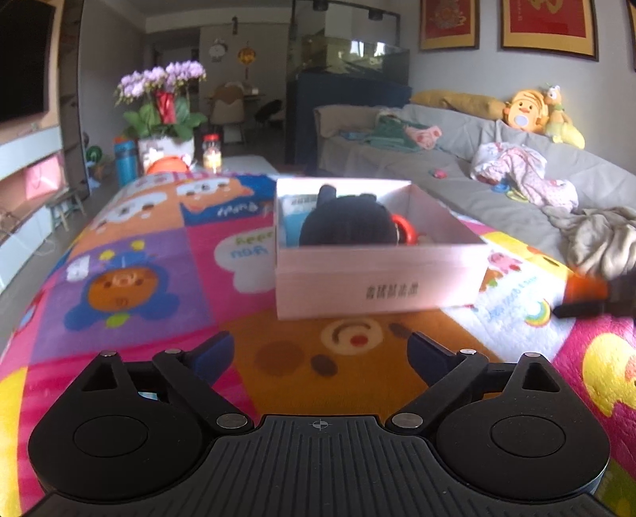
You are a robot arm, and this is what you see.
The camera sees the mat at x=159, y=278 at a depth of 11.5 in.
The z-distance from the camera to the black toy at x=346, y=227 is 9.1 in.
The box at x=378, y=286 has a depth from the camera of 9.7 in.
In this photo, of the spot at pixel x=243, y=435 and the spot at pixel x=186, y=138, the one closer to the camera is the spot at pixel x=243, y=435.
The spot at pixel x=251, y=292 is at a depth of 11.2 in.
Comparing how far the spot at pixel x=322, y=285 and the spot at pixel x=127, y=226 are from the camera, the farther is the spot at pixel x=127, y=226.
The range from the camera to the spot at pixel x=298, y=331 is 9.5 in.
